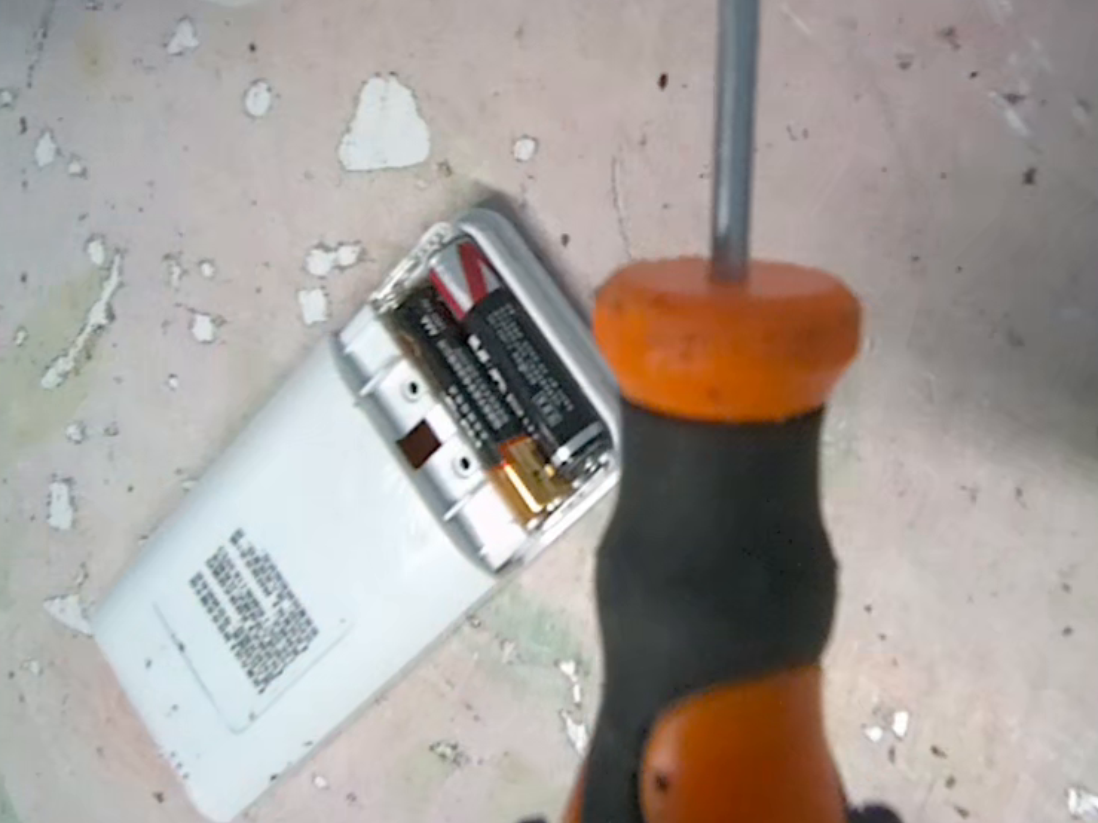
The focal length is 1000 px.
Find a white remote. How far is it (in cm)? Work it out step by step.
Location: (323, 578)
Edges: (266, 401), (453, 624)
Span in pixels = sqrt((453 - 266)^2 + (624 - 401)^2) = 291 px
Actual span ≈ 5.4 cm
Distance = focal length * actual span / span in pixels = 1000 * 5.4 / 291 = 18.6 cm
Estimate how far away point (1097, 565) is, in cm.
15.3
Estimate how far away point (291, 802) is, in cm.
22.0
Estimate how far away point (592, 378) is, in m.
0.17
